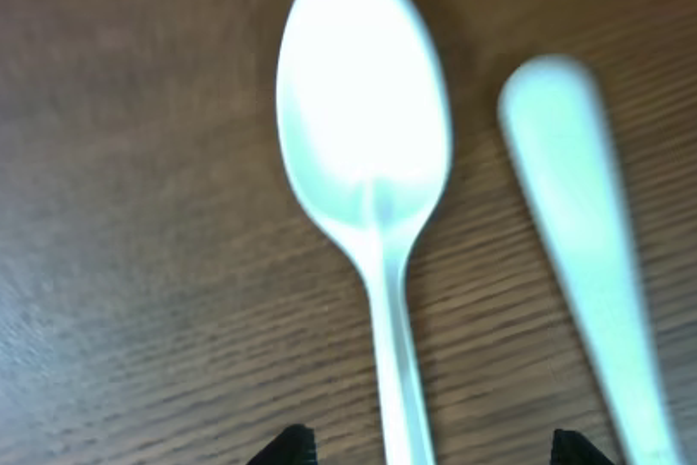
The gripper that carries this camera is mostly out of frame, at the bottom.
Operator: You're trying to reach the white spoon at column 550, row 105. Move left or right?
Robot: right
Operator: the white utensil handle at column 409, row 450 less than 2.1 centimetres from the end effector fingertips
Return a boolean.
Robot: false
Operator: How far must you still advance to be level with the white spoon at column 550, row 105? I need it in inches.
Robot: 2.4 inches
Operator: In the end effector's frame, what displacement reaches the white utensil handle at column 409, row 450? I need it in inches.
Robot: left 0.2 inches, down 1.2 inches, forward 1.3 inches
